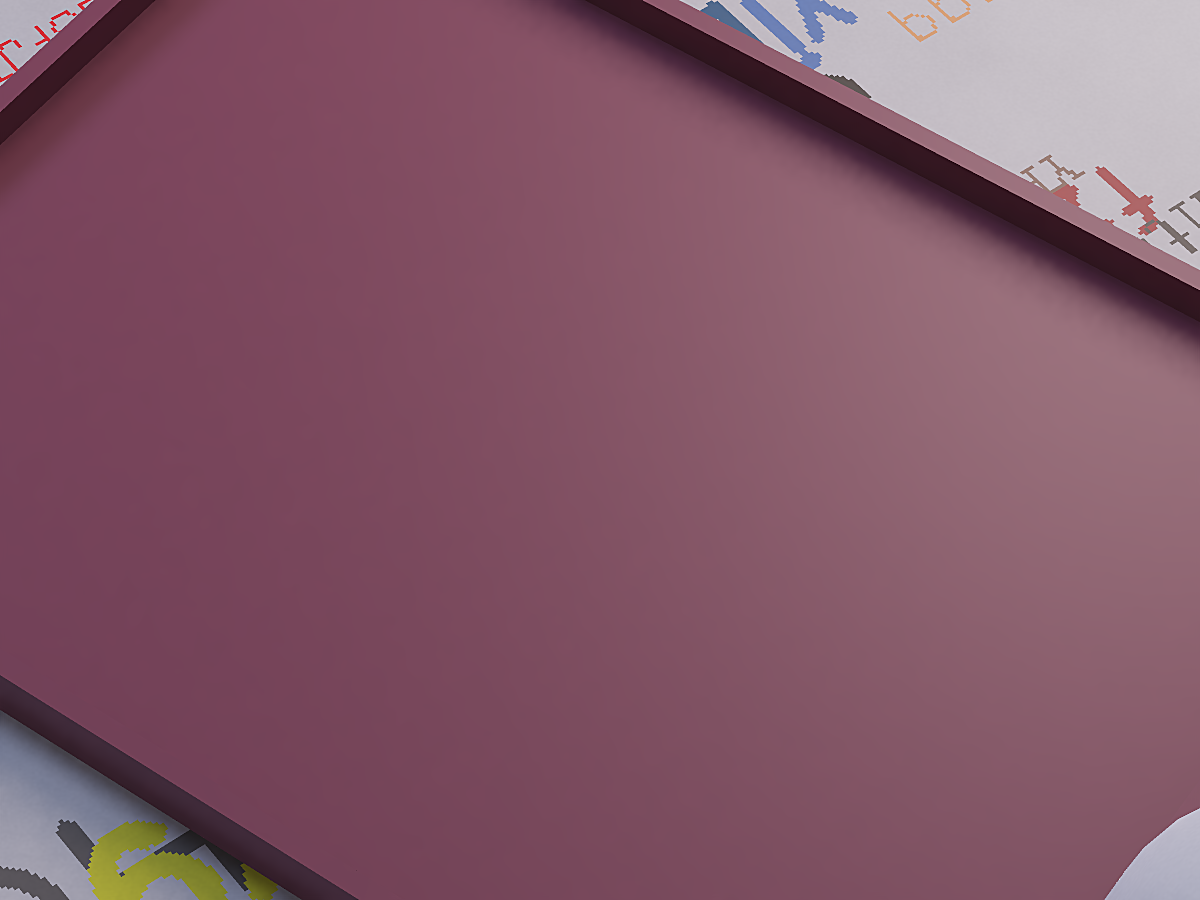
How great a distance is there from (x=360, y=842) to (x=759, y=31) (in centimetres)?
18.1

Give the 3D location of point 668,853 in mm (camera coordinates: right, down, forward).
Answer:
(10, 60, 610)

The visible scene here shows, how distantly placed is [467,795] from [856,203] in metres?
0.13

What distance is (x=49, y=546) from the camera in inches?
25.24

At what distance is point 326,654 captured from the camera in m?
0.63

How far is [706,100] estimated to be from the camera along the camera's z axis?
2.303ft

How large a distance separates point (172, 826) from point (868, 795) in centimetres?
10.4

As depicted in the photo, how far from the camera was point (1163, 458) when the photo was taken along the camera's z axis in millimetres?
657

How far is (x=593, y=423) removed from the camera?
0.66 meters

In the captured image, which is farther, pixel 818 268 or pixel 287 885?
pixel 818 268

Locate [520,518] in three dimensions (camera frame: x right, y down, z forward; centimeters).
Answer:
(-1.2, 1.1, 64.7)

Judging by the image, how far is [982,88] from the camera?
71.0 cm

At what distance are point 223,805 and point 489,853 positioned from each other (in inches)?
1.57

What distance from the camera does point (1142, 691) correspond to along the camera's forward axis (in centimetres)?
63.0

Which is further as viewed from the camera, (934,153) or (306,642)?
(934,153)

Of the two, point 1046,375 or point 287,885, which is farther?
point 1046,375

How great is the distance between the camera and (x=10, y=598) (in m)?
0.64

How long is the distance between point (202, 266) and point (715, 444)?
3.58 inches

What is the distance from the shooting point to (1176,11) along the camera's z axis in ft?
2.37

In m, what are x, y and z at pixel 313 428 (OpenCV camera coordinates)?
(-0.046, -0.003, 0.657)

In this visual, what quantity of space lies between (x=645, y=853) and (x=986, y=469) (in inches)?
3.58
